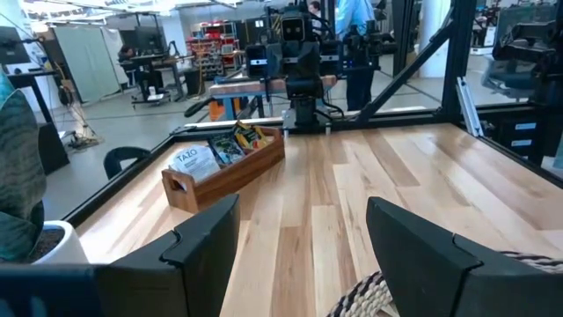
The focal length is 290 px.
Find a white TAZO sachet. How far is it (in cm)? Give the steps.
Position in the image: (194, 162)
Opposite edges: (179, 171), (213, 154)
Size in the image = √((213 − 179)² + (171 − 154)²) = 38 px
True size ≈ 6.3 cm
Distance from the camera = focal length × true size ÷ size in the image = 290 × 6.3 ÷ 38 = 48.1 cm
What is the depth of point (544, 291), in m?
0.044
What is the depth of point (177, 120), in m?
3.661
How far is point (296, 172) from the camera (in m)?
0.533
